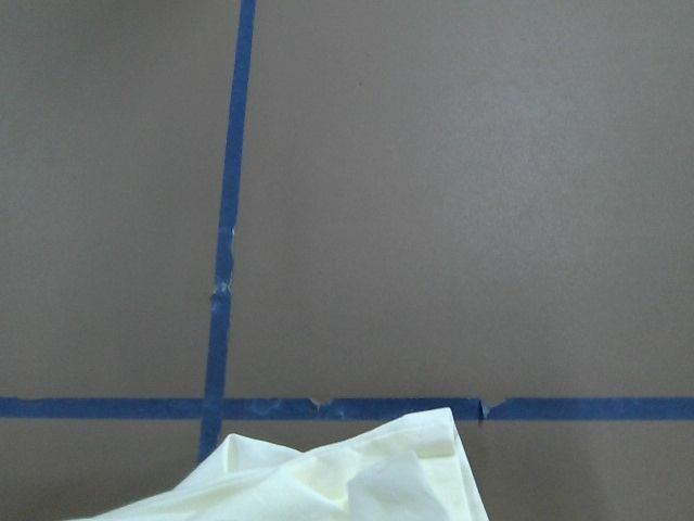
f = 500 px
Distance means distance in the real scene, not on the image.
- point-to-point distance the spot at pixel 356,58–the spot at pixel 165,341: 19.2cm
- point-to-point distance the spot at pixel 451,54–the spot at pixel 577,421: 20.6cm
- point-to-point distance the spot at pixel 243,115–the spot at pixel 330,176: 6.7cm
